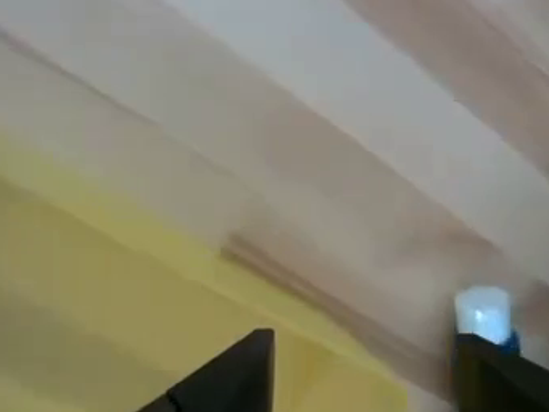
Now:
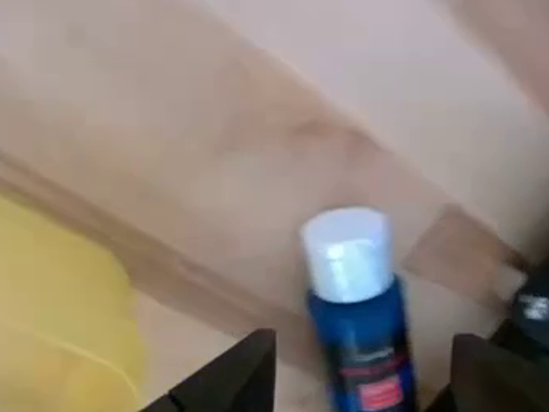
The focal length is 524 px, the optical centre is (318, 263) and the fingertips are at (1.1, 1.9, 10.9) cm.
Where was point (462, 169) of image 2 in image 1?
[544, 259]
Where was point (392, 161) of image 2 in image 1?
[500, 256]
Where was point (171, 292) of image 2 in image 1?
[368, 345]
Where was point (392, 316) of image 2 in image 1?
[515, 354]
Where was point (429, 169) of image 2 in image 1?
[523, 260]
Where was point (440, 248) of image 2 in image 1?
[531, 309]
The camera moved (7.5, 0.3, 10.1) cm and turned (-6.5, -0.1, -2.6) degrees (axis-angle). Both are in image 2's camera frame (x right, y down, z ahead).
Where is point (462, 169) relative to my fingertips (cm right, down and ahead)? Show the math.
In image 1: (544, 259)
Lens distortion: small
Without the rotation = (544, 259) rotated by (6.5, 0.1, 2.6) degrees = (548, 210)
Disparity in x = 548 - 462 = 86 px
Pixels from centre = 548 - 318 = 230 px
Depth = (focal length * move right - pixels from centre * move ahead) / disparity = (524 * 7.5 - 230 * 10.1) / 86 = (3930 - 2323) / 86 = 1607 / 86 = 18.7 cm
Right of the camera = (x - centre x) * depth / focal length = (462 - 318) * 18.7 / 524 = 5.1 cm
Down from the camera = (y - centre y) * depth / focal length = (169 - 263) * 18.7 / 524 = -3.4 cm
From the fingertips = (right, down, depth) - fingertips = (5.1, -3.4, 18.7) - (1.1, 1.9, 10.9) = (4.0, -5.3, 7.8) cm
Is that point where the fingertips would close? no
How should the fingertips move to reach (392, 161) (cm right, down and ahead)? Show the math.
In image 1: (500, 256)
Lens distortion: small
Without the rotation = (500, 256) rotated by (6.5, 0.1, 2.6) degrees = (504, 205)
Disparity in x = 504 - 392 = 112 px
Pixels from centre = 504 - 318 = 186 px
Depth = (focal length * move right - pixels from centre * move ahead) / disparity = (524 * 7.5 - 186 * 10.1) / 112 = (3930 - 1878.6) / 112 = 2051.4 / 112 = 18.3 cm
Right of the camera = (x - centre x) * depth / focal length = (392 - 318) * 18.3 / 524 = 2.6 cm
Down from the camera = (y - centre y) * depth / focal length = (161 - 263) * 18.3 / 524 = -3.6 cm
From the fingertips = (right, down, depth) - fingertips = (2.6, -3.6, 18.3) - (1.1, 1.9, 10.9) = (1.5, -5.5, 7.4) cm
Is that point where the fingertips would close? no
